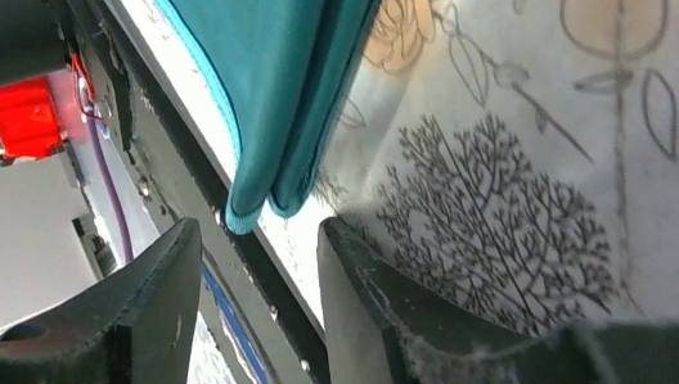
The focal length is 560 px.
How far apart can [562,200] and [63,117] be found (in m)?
0.742

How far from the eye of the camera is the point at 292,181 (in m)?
0.141

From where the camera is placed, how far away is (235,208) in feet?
0.485

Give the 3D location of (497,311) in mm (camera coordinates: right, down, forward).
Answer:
(29, 22, 109)

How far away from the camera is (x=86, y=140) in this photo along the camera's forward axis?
22.70 inches

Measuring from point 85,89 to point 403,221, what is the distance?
1.043 ft

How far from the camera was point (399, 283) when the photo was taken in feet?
0.325

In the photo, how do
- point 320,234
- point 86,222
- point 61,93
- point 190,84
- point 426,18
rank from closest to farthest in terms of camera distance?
point 426,18 → point 320,234 → point 190,84 → point 61,93 → point 86,222

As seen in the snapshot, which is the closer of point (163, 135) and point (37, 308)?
point (163, 135)

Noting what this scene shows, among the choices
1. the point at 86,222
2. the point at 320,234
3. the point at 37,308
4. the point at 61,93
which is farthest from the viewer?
the point at 86,222

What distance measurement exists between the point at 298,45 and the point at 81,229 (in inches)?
90.52

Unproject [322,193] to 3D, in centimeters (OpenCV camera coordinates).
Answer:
(-0.5, 0.0, 15.1)

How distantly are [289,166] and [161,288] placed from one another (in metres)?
0.054

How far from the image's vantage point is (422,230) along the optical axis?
0.390 ft

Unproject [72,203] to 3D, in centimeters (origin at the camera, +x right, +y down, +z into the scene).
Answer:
(-109.4, 5.0, 216.1)

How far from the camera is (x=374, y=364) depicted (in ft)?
0.243

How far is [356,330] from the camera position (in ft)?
0.289

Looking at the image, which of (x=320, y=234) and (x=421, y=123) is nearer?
(x=421, y=123)

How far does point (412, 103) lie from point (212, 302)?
22.0 centimetres

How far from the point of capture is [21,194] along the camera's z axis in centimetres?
202.3

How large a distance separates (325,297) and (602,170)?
6.8 centimetres

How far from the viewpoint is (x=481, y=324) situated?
0.268 feet
